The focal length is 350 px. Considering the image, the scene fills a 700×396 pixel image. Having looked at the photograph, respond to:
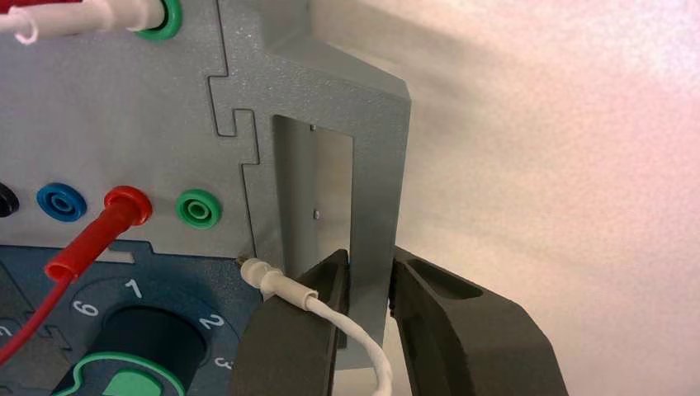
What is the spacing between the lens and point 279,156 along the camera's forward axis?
0.11 metres

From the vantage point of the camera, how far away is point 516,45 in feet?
0.53

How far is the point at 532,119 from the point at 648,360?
239 mm

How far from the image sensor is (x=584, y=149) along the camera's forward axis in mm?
183

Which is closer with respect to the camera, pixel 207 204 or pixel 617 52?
pixel 207 204

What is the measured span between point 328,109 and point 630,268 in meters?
0.24

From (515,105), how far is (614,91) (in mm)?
45

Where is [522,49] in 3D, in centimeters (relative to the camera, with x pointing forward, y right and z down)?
(16.2, 8.3, -7.0)

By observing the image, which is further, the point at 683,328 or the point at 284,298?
the point at 683,328

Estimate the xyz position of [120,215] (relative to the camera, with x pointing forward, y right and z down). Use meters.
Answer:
(0.112, -0.072, 0.005)

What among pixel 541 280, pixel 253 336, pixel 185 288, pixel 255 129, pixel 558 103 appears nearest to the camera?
pixel 253 336

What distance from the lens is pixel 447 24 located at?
0.16 metres

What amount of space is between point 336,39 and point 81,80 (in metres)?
0.11

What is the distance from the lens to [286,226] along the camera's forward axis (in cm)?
12.5

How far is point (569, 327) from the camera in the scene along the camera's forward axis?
258 mm

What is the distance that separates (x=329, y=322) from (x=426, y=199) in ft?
0.46

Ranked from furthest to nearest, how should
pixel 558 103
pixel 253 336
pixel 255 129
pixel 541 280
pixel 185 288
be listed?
pixel 541 280
pixel 558 103
pixel 185 288
pixel 255 129
pixel 253 336

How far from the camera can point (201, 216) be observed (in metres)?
0.12

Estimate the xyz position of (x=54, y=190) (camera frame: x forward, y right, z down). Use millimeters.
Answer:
(118, -98, -3)

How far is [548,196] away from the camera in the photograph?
7.83 inches

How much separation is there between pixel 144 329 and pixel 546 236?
0.22 metres

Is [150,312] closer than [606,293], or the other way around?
[150,312]

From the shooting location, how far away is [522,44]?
160 millimetres
